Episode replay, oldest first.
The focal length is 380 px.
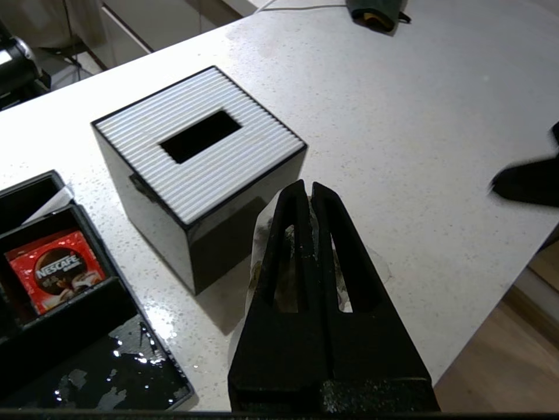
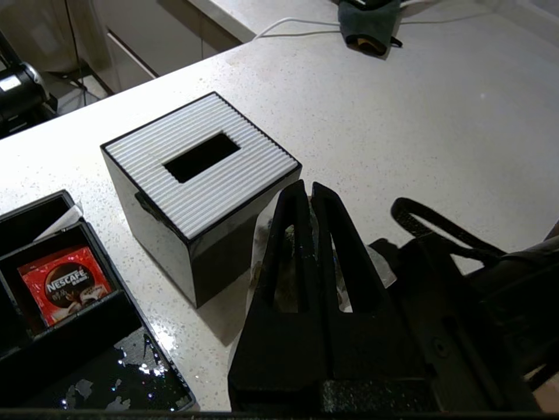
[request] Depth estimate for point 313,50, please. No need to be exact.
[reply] It's about 72 centimetres away.
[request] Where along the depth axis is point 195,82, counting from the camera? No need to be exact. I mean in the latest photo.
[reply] About 63 centimetres from the camera.
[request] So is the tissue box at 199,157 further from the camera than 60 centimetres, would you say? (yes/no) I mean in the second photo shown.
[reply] No
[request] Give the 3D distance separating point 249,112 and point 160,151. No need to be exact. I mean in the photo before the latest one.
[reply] Roughly 9 centimetres.
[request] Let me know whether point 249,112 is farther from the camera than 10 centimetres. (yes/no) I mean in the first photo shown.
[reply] Yes
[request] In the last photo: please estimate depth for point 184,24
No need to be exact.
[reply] I'd estimate 106 centimetres.
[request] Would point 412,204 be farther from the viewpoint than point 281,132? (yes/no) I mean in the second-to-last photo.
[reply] Yes
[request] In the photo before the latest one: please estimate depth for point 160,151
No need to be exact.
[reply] Point 160,151 sits about 31 centimetres away.
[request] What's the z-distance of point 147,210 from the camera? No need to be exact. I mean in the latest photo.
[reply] Its depth is about 34 centimetres.
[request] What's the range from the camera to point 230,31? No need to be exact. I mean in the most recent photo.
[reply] About 82 centimetres from the camera.
